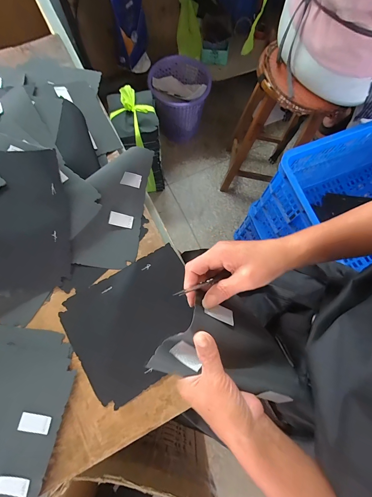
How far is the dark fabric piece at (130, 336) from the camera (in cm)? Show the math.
Opposite edges: (64, 330), (183, 265)
True size ≈ 20.4 cm
Apparent size = sqrt((183 - 64)^2 + (330 - 265)^2) = 136 px
Focal length ≈ 250 px
Depth = focal length * true size / apparent size = 250 * 20.4 / 136 = 37.5 cm
